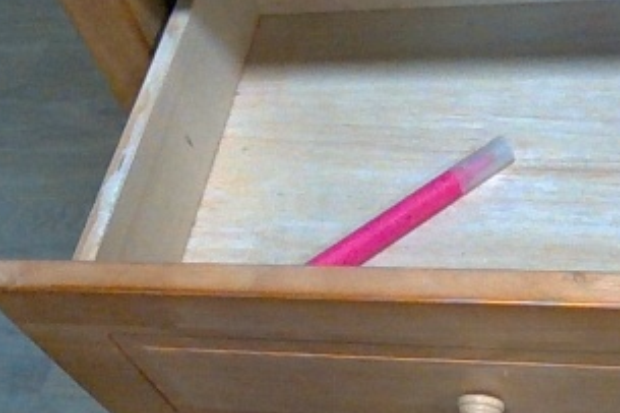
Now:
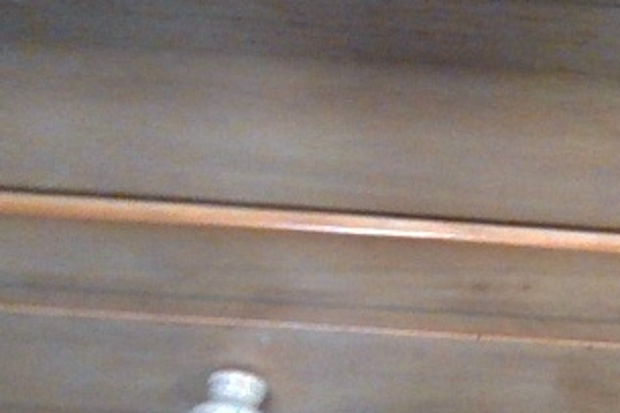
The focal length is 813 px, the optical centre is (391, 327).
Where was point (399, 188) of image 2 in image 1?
out of view
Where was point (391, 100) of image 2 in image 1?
out of view
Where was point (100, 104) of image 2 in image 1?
out of view
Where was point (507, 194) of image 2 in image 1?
out of view
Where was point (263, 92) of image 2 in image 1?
out of view
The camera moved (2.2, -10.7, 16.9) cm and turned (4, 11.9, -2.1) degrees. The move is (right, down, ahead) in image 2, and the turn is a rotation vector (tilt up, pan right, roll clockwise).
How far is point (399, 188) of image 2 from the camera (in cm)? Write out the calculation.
Match in image 1: out of view, so can't triangulate
Estimated depth ~ 17.7 cm
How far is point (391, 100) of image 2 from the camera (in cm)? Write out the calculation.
Match in image 1: out of view, so can't triangulate
Estimated depth ~ 15.6 cm
